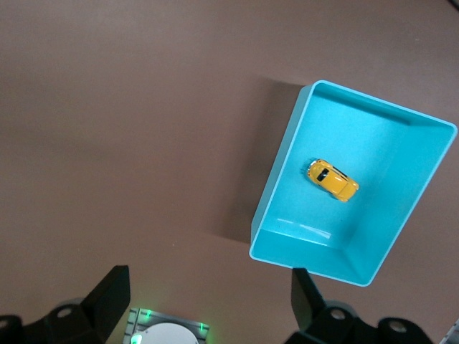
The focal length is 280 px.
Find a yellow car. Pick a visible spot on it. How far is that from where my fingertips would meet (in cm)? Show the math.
Where the fingertips would meet: at (212, 274), depth ~ 16.4 cm
Yellow car: at (323, 173), depth ~ 51.6 cm
Ahead = object depth - fingertip depth = 51.6 - 16.4 = 35.2 cm
Right of the fingertips ~ 18.2 cm
Down from the fingertips ~ -5.9 cm
Total distance = sqrt(ahead**2 + right**2 + down**2) = sqrt(35.2**2 + 18.2**2 + (-5.9)**2) = 40.1 cm
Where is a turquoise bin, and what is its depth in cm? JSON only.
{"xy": [389, 146], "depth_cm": 52.8}
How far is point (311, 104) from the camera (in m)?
0.504
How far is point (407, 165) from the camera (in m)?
0.485
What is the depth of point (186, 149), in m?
0.531
